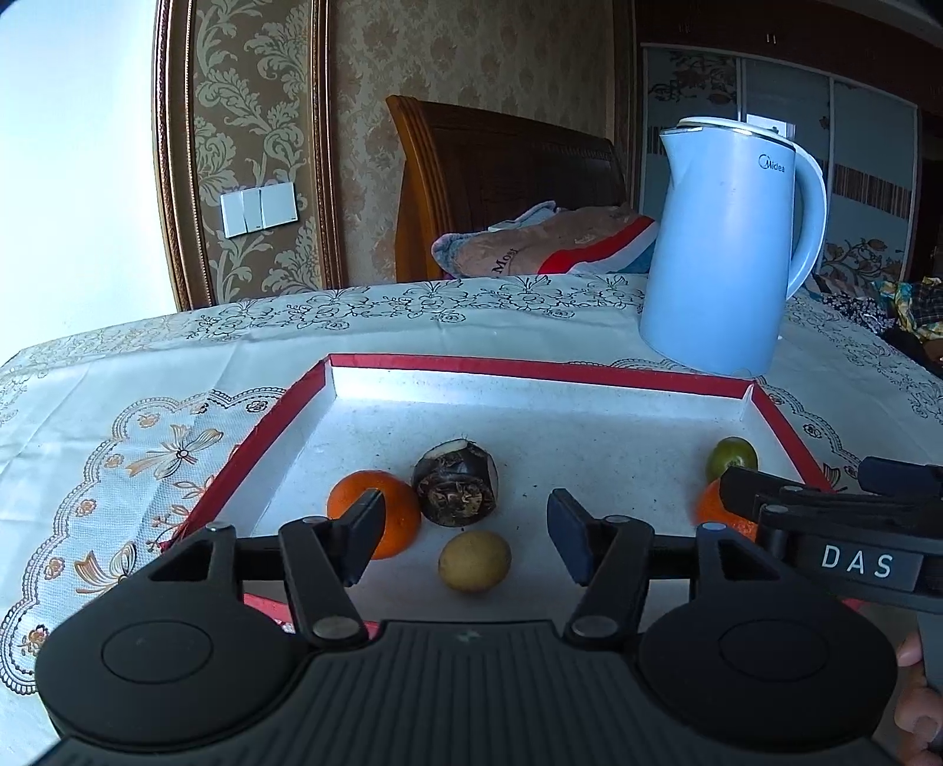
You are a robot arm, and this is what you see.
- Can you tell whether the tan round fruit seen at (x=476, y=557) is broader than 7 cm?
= No
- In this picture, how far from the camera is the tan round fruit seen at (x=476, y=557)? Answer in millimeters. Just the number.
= 171
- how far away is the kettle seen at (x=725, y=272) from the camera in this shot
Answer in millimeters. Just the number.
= 330
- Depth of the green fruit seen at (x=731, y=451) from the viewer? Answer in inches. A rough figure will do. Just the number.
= 8
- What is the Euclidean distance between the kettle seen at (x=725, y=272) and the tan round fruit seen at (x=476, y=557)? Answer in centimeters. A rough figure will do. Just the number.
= 32
